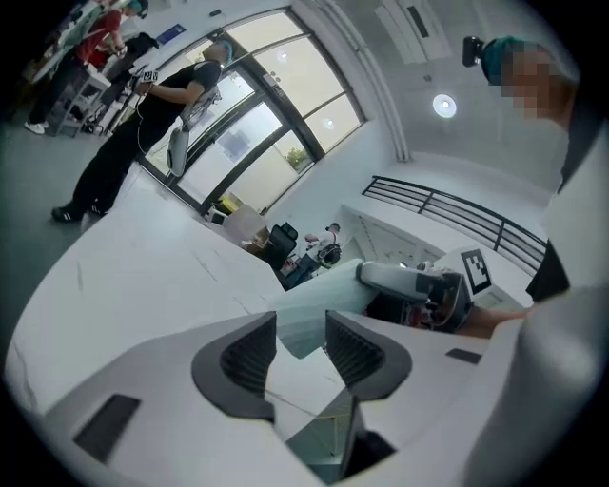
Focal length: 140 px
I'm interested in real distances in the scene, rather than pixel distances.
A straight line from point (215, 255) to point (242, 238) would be 4.5 feet long.
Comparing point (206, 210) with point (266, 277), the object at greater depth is point (206, 210).
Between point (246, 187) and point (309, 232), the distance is 5.6 feet.
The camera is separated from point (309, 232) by 11.2 feet.
